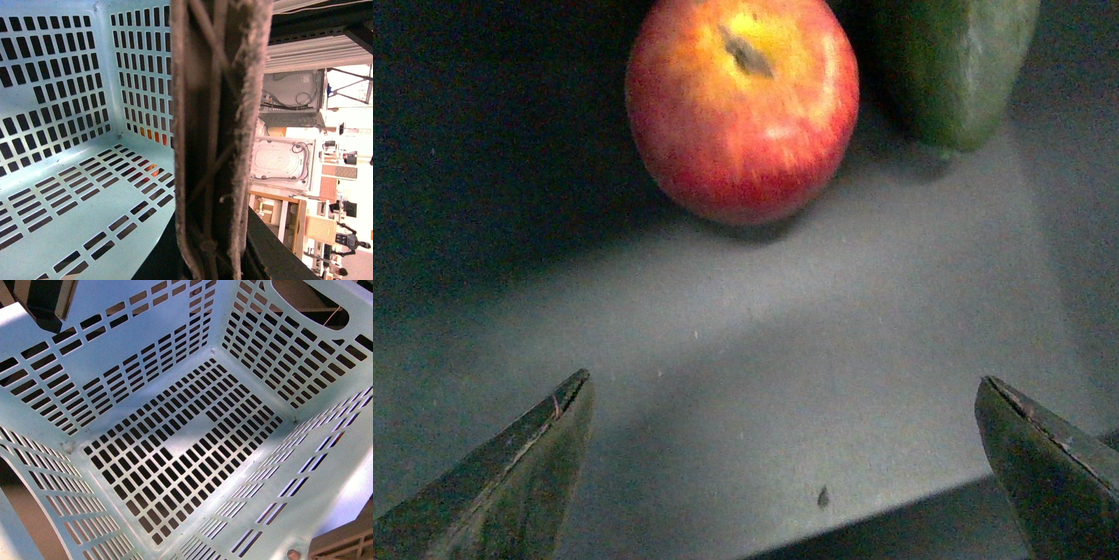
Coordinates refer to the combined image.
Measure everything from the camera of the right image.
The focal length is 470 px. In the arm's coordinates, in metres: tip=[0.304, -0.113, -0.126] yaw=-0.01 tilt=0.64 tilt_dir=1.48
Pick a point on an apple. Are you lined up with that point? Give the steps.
Apple: pixel (743, 105)
Spot straight below the gripper: (751, 365)
Offset right in the image ≈ -0.009 m
Offset up in the image ≈ 0.072 m
Image right, in the arm's axes = (cos(yaw), sin(yaw)) = (cos(-0.01), sin(-0.01)) = (1.000, -0.010)
Image up, in the arm's axes = (-sin(yaw), cos(yaw)) = (0.010, 1.000)
Move = offset right · image right + offset up · image up = -0.009 · (1.000, -0.010) + 0.072 · (0.010, 1.000) = (-0.008, 0.072) m
New position = tip + move = (0.304, -0.113) + (-0.008, 0.072) = (0.296, -0.041) m
Distance to move = √((-0.008)² + 0.072²) = 0.072 m
Lined up (within 0.02 m)? 0.072 ≥ 0.02, so no
